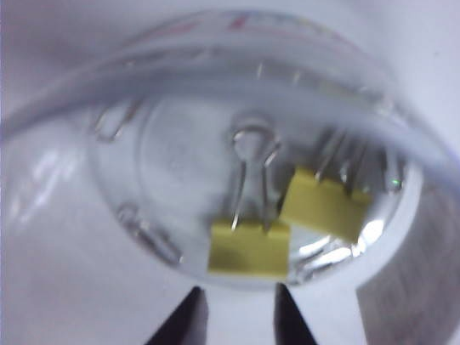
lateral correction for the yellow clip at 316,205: right
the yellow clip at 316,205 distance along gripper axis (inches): 1
